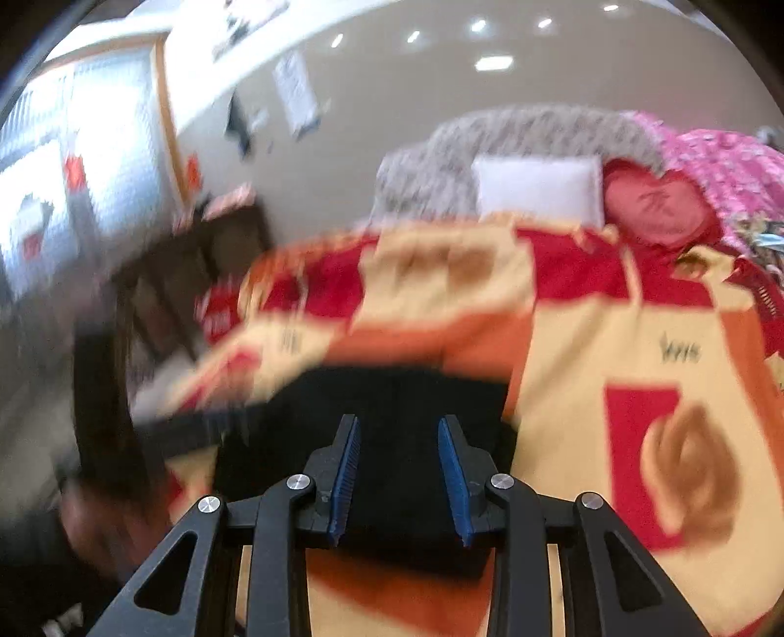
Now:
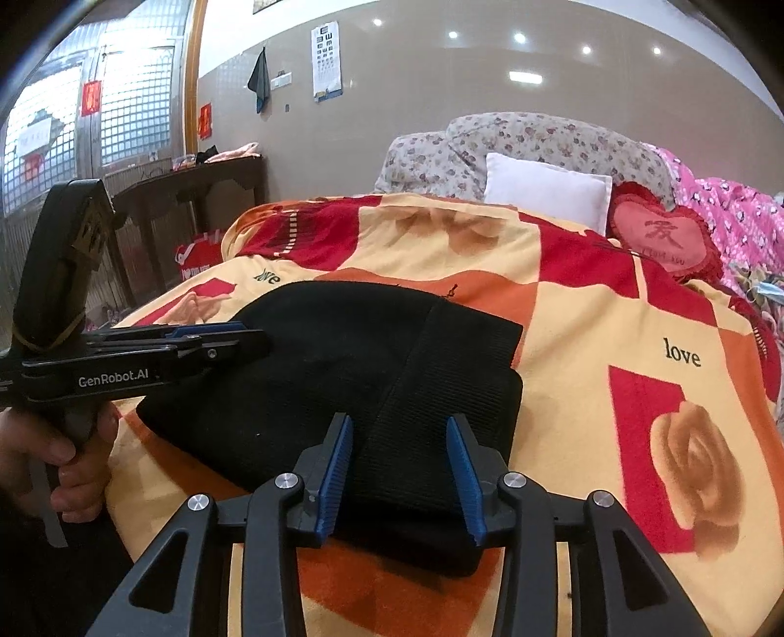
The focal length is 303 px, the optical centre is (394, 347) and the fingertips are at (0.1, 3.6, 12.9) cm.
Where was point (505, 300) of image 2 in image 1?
[503, 338]
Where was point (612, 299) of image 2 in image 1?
[606, 308]
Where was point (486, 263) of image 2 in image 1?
[483, 299]
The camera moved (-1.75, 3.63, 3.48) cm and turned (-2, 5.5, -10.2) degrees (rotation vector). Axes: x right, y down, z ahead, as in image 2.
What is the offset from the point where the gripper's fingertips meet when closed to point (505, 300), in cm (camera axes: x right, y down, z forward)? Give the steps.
Same point in image 1: (503, 338)
Lens distortion: too large to triangulate
Depth by eye: about 26.8 cm
Right of the camera: about 10.4 cm
Down from the camera: about -4.5 cm
Offset = (right, down, depth) - fingertips = (10.4, -4.5, 26.8) - (0.1, 3.6, 12.9) = (10.3, -8.1, 13.9) cm
Is that point where the fingertips would close? no
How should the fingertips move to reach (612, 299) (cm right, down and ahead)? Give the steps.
Same point in image 1: (606, 308)
Lens distortion: too large to triangulate
Depth by eye: about 24.0 cm
Right of the camera: about 21.6 cm
Down from the camera: about -4.8 cm
Offset = (right, down, depth) - fingertips = (21.6, -4.8, 24.0) - (0.1, 3.6, 12.9) = (21.5, -8.4, 11.1) cm
Is that point where the fingertips would close? no
